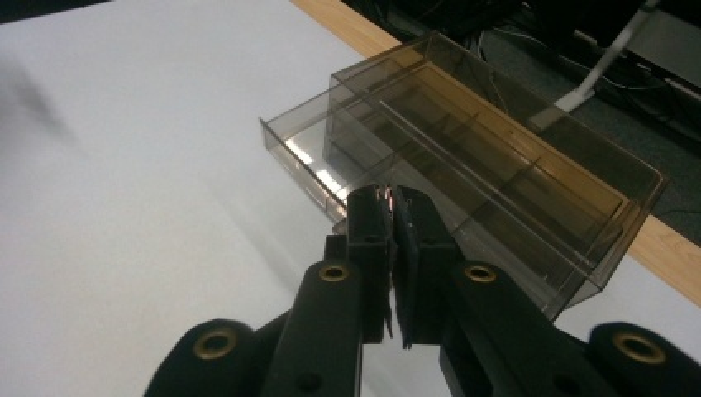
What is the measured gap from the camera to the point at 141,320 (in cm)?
26.3

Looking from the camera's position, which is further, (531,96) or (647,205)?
(531,96)

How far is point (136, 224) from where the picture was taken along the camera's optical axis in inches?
12.04

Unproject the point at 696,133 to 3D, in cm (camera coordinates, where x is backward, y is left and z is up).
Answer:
(-145.0, -140.7, 26.3)

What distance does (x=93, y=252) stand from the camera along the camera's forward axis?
0.942 ft

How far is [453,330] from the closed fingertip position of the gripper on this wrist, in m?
0.046

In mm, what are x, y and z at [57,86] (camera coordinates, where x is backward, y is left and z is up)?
(-385, 317, 120)

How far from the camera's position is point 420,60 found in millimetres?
353

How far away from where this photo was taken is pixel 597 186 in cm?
29.2

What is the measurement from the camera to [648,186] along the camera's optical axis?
26.3cm

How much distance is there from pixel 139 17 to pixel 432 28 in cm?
129.4

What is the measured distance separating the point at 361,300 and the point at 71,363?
0.276 m

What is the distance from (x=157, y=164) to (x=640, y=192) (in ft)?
1.342

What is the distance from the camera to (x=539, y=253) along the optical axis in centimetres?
22.2

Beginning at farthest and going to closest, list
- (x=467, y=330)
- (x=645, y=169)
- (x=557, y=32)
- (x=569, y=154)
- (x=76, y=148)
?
1. (x=557, y=32)
2. (x=76, y=148)
3. (x=569, y=154)
4. (x=645, y=169)
5. (x=467, y=330)

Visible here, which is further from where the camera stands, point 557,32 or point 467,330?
point 557,32

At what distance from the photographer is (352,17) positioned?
56.4 cm

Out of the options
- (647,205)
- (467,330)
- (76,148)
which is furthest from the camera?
(76,148)

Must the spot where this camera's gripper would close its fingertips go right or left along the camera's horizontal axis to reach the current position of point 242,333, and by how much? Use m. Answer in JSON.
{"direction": "left", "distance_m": 0.026}

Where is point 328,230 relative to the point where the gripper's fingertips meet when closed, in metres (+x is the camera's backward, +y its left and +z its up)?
(-0.211, 0.028, -0.023)

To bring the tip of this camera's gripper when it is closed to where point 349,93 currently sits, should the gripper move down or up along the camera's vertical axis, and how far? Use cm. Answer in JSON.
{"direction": "up", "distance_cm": 8.8}

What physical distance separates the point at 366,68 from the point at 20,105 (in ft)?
1.170

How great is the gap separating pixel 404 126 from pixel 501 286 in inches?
8.14

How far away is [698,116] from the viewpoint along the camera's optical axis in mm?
1485

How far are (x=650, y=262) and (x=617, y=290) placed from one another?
7.2 cm

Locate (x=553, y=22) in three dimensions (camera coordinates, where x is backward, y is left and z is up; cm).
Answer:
(-143.9, -81.9, 70.9)

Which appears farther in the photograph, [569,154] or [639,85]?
[639,85]
